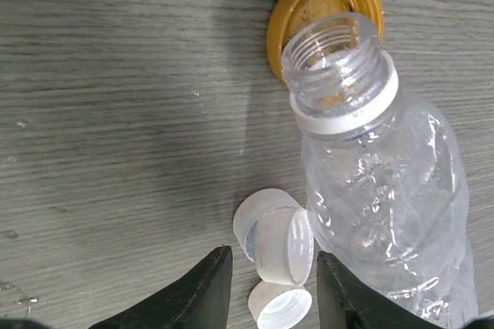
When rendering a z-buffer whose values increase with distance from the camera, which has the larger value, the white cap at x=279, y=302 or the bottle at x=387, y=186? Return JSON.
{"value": "the white cap"}
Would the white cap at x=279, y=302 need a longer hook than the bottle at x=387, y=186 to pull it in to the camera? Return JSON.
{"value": "yes"}
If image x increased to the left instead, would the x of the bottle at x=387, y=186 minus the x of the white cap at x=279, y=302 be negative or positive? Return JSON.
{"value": "negative"}
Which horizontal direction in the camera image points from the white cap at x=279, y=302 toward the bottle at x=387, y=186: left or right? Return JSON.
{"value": "right"}
